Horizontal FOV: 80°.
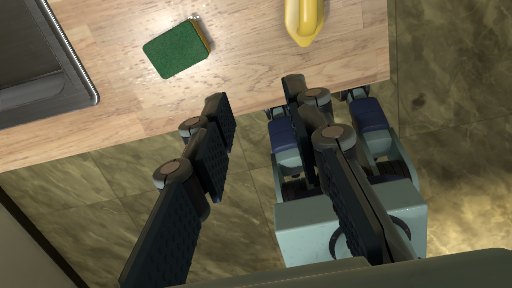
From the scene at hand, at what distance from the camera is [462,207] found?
1.917 meters

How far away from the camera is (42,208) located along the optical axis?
76.54 inches

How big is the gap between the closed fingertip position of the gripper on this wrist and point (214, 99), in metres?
0.027

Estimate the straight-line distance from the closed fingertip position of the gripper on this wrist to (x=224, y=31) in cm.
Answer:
39.1

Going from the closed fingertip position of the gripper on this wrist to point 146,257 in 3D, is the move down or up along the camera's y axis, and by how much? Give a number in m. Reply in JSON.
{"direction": "down", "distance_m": 0.046}

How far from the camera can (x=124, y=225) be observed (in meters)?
2.017

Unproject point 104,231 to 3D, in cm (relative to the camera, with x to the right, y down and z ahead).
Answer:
(-102.0, 58.9, 204.7)

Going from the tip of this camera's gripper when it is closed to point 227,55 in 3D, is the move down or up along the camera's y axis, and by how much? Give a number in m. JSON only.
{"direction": "up", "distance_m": 0.141}

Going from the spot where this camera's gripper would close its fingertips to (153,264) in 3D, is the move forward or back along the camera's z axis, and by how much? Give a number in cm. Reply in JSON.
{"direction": "back", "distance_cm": 8.4}

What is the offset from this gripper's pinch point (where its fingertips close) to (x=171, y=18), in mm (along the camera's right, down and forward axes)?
(-141, -193, 335)

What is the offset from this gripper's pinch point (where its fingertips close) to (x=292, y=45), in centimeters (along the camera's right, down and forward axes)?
(6.2, -15.5, 35.6)

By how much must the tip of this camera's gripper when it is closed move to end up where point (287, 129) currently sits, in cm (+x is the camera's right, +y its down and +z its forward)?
(9.2, -2.8, 72.6)

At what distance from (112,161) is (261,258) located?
120.3 centimetres

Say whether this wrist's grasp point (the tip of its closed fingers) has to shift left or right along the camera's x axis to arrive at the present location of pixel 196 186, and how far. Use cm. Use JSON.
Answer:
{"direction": "left", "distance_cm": 2.5}

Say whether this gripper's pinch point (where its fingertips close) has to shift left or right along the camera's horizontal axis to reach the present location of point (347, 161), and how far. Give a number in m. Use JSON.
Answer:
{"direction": "right", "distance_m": 0.028}

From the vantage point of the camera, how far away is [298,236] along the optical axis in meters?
0.559

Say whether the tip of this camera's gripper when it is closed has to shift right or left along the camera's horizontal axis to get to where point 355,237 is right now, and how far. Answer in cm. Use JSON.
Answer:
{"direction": "right", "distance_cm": 2.3}

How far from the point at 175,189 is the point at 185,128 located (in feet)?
0.158

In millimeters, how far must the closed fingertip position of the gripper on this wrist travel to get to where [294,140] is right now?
707

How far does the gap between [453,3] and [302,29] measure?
49.66 inches
